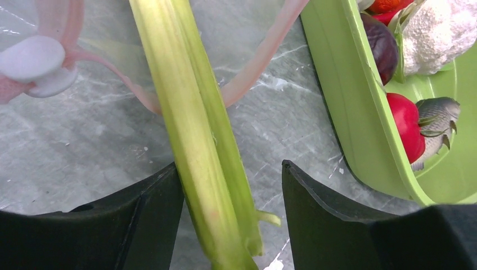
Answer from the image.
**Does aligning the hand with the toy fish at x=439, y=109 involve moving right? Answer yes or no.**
yes

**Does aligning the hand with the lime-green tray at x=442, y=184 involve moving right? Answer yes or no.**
yes

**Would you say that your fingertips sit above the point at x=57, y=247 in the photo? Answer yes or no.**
Yes.

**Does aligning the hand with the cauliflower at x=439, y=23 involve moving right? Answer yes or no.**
yes

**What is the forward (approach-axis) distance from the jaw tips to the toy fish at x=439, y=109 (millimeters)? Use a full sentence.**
The along-axis distance from the fingertips to the toy fish at x=439, y=109 works out to 153 mm.

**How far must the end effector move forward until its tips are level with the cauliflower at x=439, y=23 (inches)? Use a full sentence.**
The along-axis distance from the fingertips to the cauliflower at x=439, y=23 works out to 7.2 in.

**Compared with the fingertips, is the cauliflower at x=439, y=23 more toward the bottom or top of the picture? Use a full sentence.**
The cauliflower at x=439, y=23 is closer to the top edge than the fingertips.

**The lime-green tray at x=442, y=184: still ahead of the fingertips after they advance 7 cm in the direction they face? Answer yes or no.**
no

